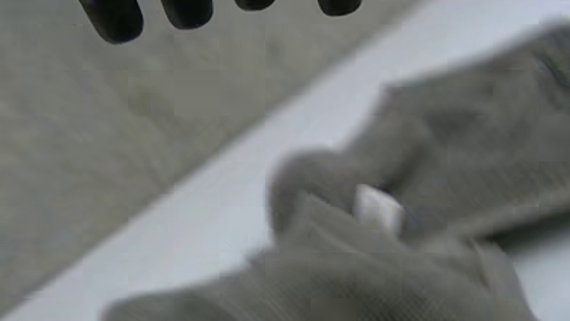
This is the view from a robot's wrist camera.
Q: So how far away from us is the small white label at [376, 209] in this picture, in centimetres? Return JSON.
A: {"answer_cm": 32.3}
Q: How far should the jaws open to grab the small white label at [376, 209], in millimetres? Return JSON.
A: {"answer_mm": 20}
